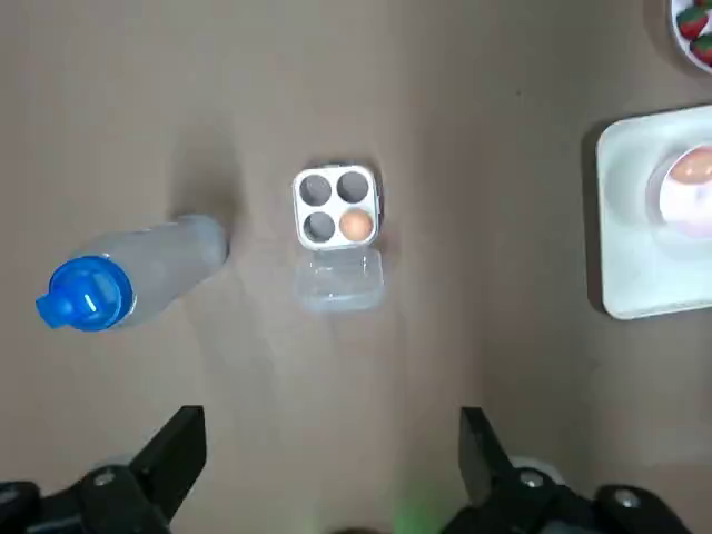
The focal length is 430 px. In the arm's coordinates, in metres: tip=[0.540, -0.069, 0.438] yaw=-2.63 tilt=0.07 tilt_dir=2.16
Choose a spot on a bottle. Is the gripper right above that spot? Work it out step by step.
Bottle: at (121, 279)
Spot straight below the gripper: (354, 249)
Offset right in the picture ≈ -0.193 m
Offset up in the picture ≈ 0.004 m
Picture right, in the arm's axes = (cos(yaw), sin(yaw)) = (cos(-2.63), sin(-2.63)) = (-0.872, -0.490)
Picture up, in the arm's axes = (-sin(yaw), cos(yaw)) = (0.490, -0.872)
Move = offset right × picture right + offset up × picture up = -0.193 × (-0.872, -0.490) + 0.004 × (0.490, -0.872) = (0.170, 0.091) m
Goal = tip + move = (0.540, -0.069) + (0.170, 0.091) = (0.710, 0.022) m
Distance to move = √(0.170² + 0.091²) = 0.193 m
Lined up (within 0.02 m)? 0.193 ≥ 0.02, so no
